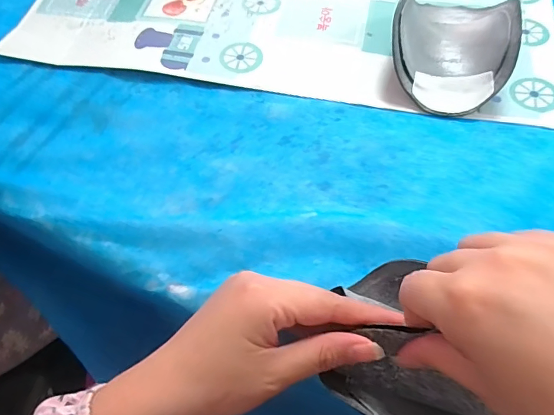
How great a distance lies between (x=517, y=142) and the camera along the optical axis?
348 mm

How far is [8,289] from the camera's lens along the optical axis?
0.52 m

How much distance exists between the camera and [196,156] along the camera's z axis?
353 mm

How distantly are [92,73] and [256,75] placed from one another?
15.7cm

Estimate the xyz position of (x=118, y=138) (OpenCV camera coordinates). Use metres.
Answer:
(-0.136, -0.059, 0.366)

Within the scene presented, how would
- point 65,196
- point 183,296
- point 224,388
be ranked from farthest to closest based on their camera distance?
1. point 65,196
2. point 183,296
3. point 224,388

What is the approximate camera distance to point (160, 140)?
0.36 metres

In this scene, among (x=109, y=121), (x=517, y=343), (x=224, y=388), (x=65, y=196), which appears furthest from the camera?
(x=109, y=121)

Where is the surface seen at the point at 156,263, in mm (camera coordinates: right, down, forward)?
(-85, 39, 301)

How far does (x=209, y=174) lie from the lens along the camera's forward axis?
33.9 cm

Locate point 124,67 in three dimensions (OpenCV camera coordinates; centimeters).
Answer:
(-14.5, -13.3, 40.5)

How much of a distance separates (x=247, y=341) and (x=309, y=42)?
30.5cm

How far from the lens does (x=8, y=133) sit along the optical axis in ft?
1.23

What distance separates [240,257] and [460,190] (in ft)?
0.57

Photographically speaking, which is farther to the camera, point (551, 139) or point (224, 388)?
point (551, 139)

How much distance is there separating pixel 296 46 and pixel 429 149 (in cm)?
16.2

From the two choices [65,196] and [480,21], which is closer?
[65,196]

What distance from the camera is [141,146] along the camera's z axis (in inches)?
14.10

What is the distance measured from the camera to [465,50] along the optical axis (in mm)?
378

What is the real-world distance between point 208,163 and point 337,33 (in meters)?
0.19

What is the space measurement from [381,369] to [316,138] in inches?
7.49

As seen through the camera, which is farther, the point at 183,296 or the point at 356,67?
the point at 356,67

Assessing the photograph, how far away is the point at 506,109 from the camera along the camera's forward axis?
36.3 centimetres
